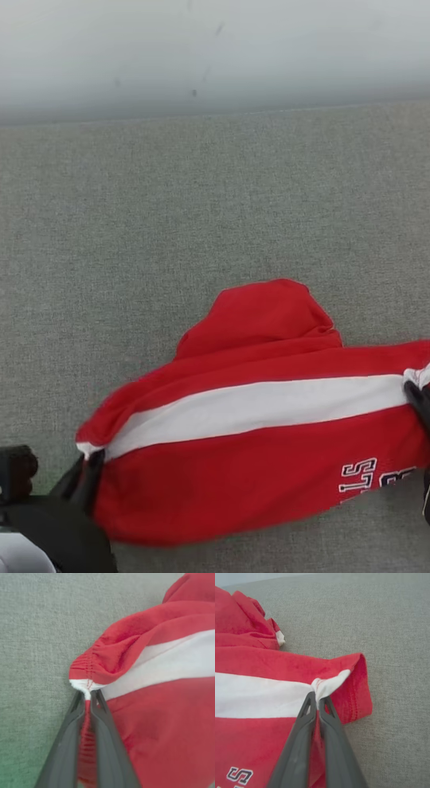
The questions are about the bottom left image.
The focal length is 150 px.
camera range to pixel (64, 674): 10.2 centimeters.
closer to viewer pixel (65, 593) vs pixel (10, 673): Pixel (10, 673).
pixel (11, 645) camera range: 9.1 centimeters.
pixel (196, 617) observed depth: 12.4 centimeters.
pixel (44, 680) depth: 9.4 centimeters.
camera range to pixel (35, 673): 9.3 centimeters.
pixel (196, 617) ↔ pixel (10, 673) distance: 14.5 centimeters.
